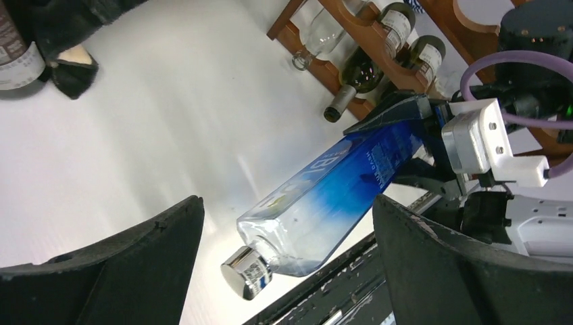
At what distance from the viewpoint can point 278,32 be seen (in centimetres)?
49.3

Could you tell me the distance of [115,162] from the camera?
1.166 feet

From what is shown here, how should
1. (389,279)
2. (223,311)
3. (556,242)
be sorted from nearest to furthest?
1. (389,279)
2. (223,311)
3. (556,242)

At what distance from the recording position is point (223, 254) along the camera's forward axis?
0.39 meters

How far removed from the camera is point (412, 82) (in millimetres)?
442

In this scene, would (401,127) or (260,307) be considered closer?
(401,127)

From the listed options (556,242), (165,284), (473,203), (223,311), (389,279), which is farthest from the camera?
(473,203)

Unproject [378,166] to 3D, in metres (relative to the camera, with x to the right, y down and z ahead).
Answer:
(0.084, 0.003, 0.282)

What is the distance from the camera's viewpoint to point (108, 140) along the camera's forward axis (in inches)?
14.06

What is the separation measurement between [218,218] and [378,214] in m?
0.30

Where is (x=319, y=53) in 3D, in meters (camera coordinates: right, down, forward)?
(0.050, -0.192, 0.512)

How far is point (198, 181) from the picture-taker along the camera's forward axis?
0.40 metres

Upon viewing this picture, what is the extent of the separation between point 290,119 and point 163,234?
0.41 metres

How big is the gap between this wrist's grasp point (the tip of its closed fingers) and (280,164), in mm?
317

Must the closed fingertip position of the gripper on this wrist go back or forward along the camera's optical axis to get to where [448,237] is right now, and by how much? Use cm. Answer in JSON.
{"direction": "back", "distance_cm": 6.0}

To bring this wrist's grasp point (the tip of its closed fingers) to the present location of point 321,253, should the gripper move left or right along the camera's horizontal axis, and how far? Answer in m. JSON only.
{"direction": "right", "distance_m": 0.025}

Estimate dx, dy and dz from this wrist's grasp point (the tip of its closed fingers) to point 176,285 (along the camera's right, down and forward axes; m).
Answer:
(-0.042, 0.028, -0.037)

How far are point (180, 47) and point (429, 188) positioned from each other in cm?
38.4

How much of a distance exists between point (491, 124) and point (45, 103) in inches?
17.90

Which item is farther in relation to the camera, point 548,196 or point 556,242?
point 548,196

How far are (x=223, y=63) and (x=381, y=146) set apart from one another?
0.29 meters

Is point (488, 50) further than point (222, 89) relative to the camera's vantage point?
No

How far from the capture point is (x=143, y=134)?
37.8 cm

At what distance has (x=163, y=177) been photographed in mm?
378

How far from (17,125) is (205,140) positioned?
0.667ft

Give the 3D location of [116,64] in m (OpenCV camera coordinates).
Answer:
(-0.229, -0.129, 0.379)

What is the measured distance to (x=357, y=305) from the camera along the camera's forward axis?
1.555ft
